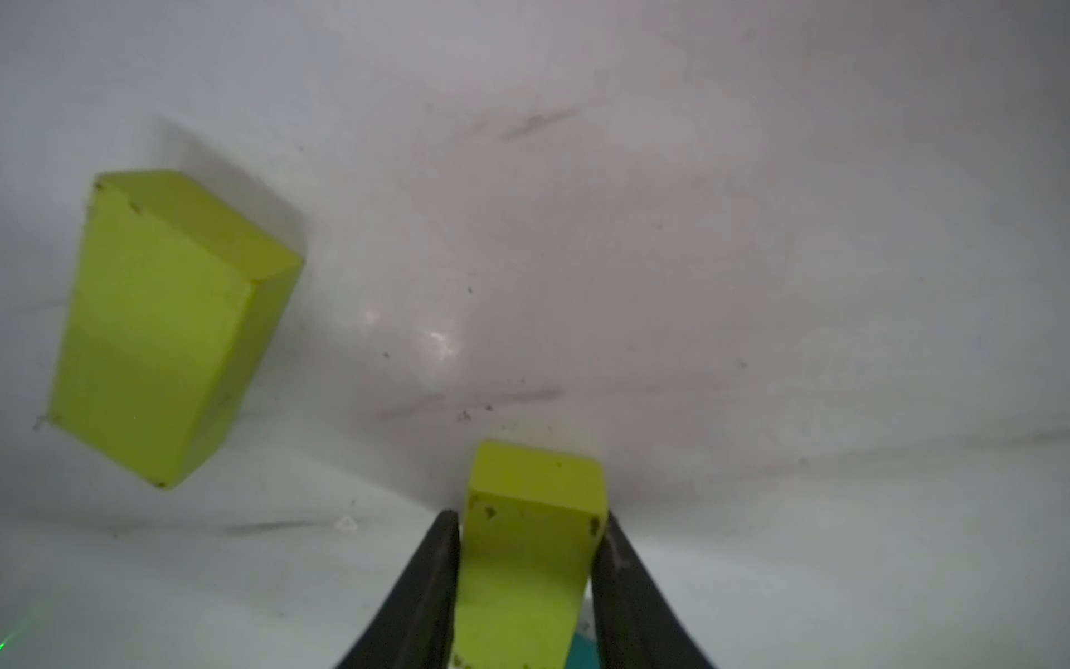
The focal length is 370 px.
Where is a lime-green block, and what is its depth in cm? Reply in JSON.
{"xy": [184, 282], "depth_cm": 6.7}
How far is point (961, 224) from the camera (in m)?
0.065
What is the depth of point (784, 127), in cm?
6.2
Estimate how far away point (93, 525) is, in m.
0.116
